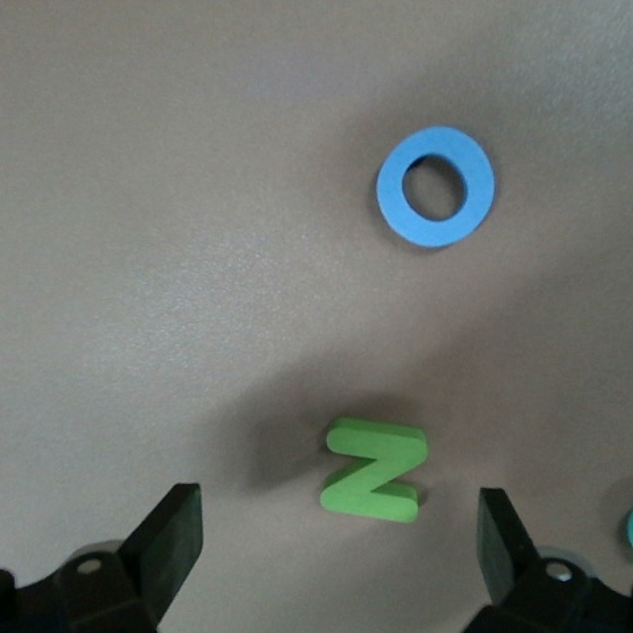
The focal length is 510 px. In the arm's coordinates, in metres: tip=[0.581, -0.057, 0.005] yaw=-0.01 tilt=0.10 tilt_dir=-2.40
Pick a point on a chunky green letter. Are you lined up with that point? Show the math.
Chunky green letter: at (389, 449)
Going straight down, the gripper lands at: (340, 512)
Gap right in the image ≈ 0.017 m
Gap up in the image ≈ 0.023 m
Image right, in the arm's axes = (cos(yaw), sin(yaw)) = (cos(-0.01), sin(-0.01)) = (1.000, -0.010)
Image up, in the arm's axes = (-sin(yaw), cos(yaw)) = (0.010, 1.000)
Move = gap right × image right + gap up × image up = 0.017 × (1.000, -0.010) + 0.023 × (0.010, 1.000) = (0.017, 0.023) m
New position = tip + move = (0.581, -0.057) + (0.017, 0.023) = (0.598, -0.034) m
Distance to move = √(0.017² + 0.023²) = 0.029 m
Lined up (within 0.02 m)? 0.029 ≥ 0.02, so no
